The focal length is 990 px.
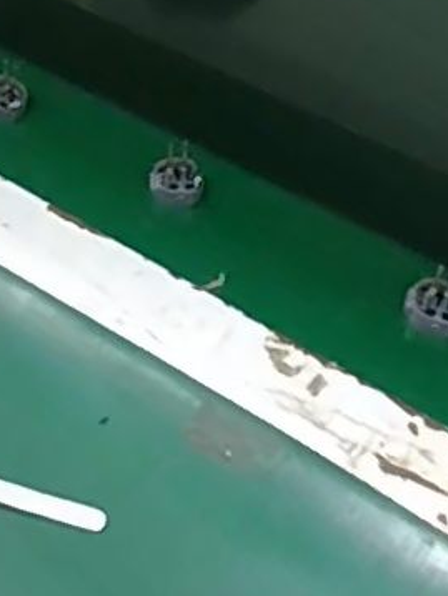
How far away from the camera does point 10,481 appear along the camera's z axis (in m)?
0.44

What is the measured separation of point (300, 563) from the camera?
16.67 inches

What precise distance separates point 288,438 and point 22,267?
0.16 meters

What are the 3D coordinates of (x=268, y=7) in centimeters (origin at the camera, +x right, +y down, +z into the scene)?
(6.1, -39.1, 131.3)

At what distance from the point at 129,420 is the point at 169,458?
26 mm

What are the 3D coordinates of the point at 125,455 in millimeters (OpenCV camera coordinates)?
(-44, 69, 449)

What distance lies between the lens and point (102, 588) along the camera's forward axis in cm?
42.3

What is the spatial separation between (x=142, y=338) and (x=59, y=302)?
45mm

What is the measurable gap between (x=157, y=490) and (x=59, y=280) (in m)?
0.12

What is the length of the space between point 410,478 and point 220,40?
104.2 cm

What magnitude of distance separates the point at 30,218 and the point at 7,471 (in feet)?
0.46

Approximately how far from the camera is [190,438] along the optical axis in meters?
0.45

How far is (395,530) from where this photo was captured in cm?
42.8

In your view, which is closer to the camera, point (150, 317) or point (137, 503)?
point (137, 503)

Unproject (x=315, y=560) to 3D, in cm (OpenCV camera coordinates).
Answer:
(3.6, 10.5, 42.3)

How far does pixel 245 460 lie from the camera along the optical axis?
447 millimetres

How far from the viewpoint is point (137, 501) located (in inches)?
17.28

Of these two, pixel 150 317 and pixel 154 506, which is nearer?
pixel 154 506

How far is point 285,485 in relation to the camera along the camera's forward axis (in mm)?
440

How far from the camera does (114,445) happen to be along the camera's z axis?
0.45m
